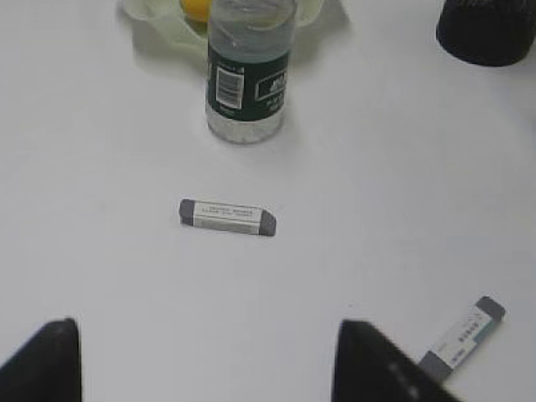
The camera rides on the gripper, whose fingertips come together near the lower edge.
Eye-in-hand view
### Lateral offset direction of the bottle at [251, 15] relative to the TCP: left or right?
right

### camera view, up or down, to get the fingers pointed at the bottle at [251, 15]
up

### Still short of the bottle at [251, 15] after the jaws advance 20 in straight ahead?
No.

